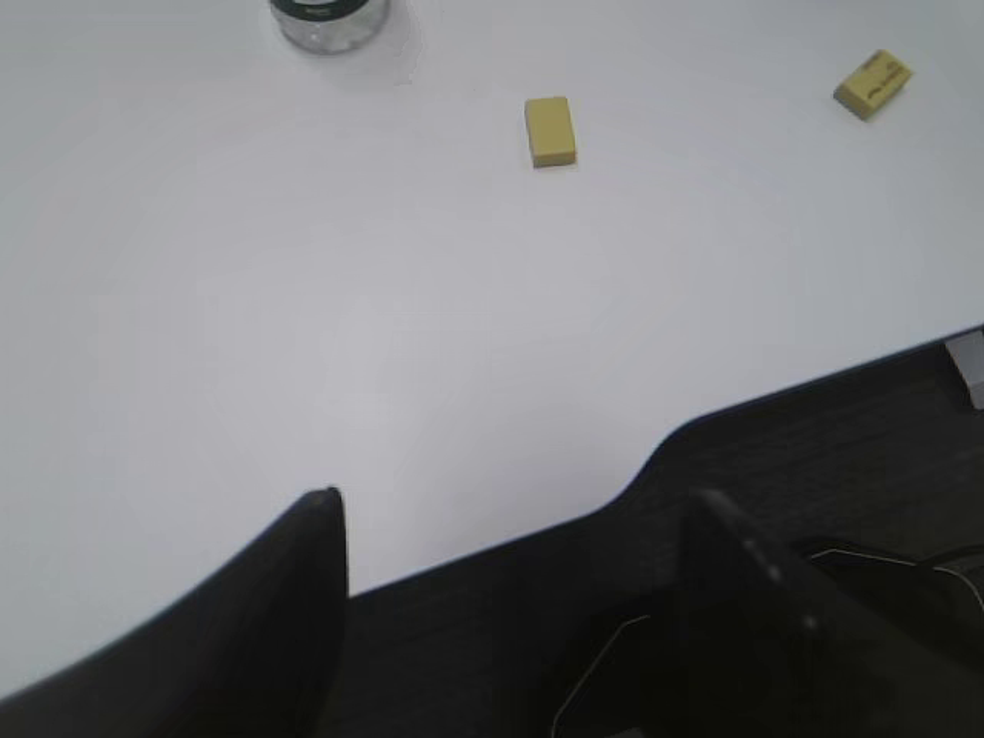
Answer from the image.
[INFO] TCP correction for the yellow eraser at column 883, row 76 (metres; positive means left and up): (-0.190, 0.060)
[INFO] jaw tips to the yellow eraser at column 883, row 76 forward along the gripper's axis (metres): 0.302
